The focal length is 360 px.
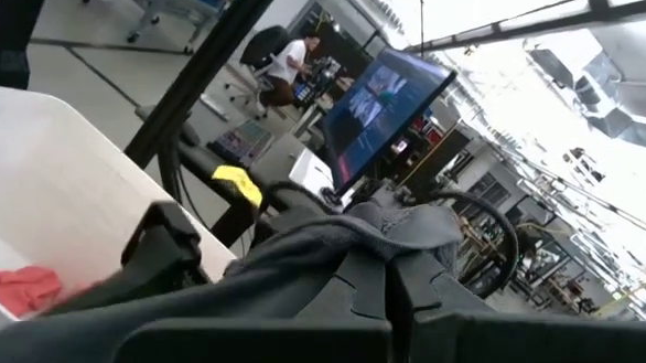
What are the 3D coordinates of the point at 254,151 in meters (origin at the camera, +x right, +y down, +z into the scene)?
(-0.224, -0.097, 1.178)

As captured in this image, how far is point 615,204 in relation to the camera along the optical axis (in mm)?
4101

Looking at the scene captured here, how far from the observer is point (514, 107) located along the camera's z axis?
439.5 cm

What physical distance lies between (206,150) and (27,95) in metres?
0.58

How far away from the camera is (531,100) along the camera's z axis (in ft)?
14.04

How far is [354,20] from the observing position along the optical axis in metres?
4.53

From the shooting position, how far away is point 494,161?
4736 mm

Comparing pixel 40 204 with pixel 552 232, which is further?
pixel 552 232

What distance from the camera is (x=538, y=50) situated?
341.4 cm

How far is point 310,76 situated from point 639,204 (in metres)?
4.25

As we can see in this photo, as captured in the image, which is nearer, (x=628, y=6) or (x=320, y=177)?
(x=320, y=177)

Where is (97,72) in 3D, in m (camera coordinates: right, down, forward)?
(-1.760, -0.853, 2.841)

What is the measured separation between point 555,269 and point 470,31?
3.20m

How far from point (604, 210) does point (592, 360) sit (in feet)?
17.53

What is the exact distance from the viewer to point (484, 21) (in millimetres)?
3025

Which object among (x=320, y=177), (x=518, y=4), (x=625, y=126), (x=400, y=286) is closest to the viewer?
(x=400, y=286)

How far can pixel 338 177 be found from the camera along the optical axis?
3.236 feet

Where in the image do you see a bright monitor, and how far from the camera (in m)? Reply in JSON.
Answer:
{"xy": [381, 102], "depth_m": 1.072}
